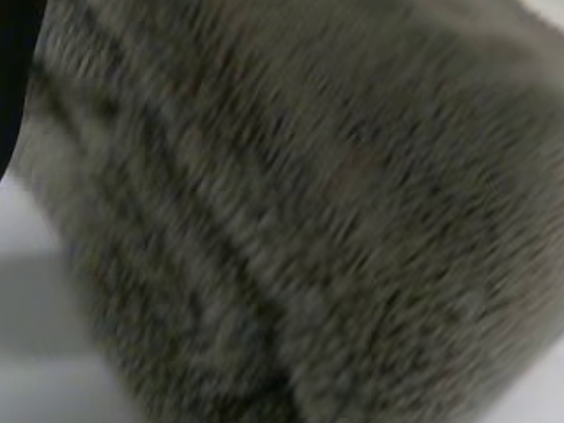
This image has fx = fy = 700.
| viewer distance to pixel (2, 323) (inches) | 5.3 |
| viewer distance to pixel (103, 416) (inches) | 5.0 |
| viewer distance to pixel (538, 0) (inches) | 20.5 |
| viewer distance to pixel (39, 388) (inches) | 5.0 |
